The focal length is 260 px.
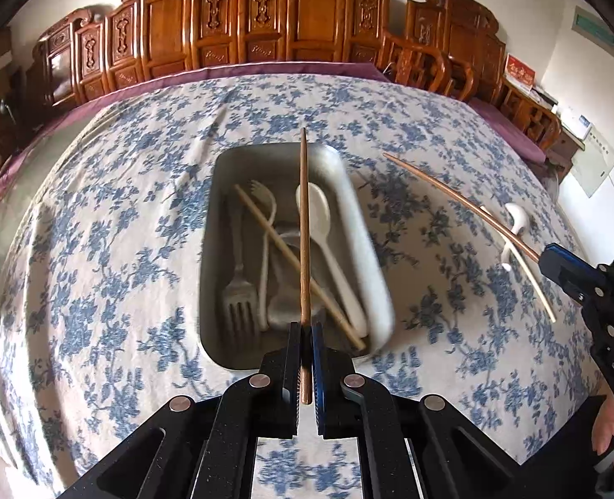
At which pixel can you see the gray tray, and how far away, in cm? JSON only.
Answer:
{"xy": [223, 183], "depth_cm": 24.1}

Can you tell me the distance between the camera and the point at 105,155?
0.33 metres

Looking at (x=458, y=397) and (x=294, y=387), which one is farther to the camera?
(x=458, y=397)

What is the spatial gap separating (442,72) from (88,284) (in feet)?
3.21

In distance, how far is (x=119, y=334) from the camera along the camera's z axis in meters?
0.18

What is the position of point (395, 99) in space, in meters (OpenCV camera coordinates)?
(0.201, -0.347, 0.496)

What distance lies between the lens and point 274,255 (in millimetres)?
228

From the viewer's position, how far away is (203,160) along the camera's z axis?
1.029 feet

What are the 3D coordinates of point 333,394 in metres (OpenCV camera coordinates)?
(0.009, 0.047, 0.074)

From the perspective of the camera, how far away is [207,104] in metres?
0.42

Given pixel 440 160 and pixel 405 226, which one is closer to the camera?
pixel 405 226

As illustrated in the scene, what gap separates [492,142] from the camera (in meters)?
0.47

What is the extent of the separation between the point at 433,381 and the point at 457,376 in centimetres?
2.7

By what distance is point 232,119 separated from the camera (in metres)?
0.38

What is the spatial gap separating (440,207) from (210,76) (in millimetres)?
1006

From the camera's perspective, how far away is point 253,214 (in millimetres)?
239

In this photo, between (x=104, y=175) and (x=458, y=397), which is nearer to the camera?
(x=458, y=397)

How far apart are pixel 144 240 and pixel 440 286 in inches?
12.28
